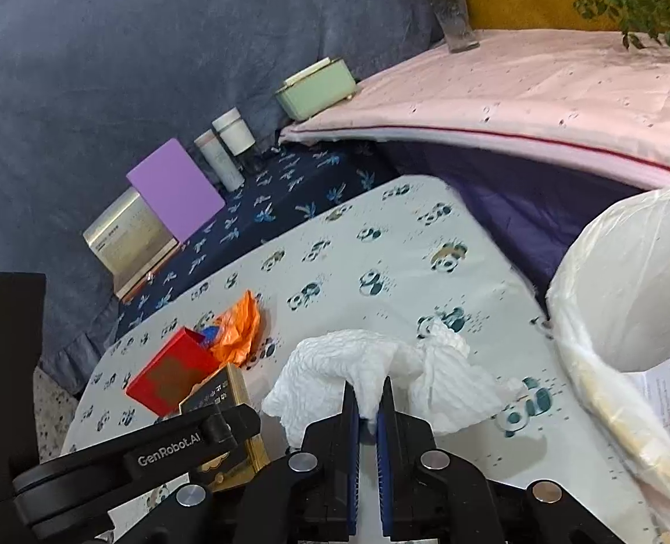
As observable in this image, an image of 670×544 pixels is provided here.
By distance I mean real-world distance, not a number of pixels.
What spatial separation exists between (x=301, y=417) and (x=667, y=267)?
32.7 centimetres

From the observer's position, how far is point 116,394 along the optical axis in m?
0.432

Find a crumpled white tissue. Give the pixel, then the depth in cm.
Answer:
(366, 370), 12.1 cm

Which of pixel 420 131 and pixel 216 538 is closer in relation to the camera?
pixel 216 538

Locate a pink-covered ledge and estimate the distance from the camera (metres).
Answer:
[569, 92], 0.361 metres

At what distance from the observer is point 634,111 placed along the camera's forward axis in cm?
25.9

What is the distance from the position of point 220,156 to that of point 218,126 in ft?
0.287

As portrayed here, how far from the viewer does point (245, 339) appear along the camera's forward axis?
31.9 cm

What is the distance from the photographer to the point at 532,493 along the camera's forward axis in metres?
0.055

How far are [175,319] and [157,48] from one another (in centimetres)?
77.4

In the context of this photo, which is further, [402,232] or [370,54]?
[370,54]

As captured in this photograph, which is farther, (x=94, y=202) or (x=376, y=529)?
(x=94, y=202)

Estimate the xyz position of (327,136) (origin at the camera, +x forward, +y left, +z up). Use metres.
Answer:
(0.752, 0.020, 0.296)

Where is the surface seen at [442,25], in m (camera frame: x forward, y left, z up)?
(0.862, -0.298, 0.748)

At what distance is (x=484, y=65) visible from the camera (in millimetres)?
627

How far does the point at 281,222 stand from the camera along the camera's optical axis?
0.740m

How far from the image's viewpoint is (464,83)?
568 millimetres

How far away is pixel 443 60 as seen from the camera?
842 millimetres

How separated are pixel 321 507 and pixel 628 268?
1.000 feet
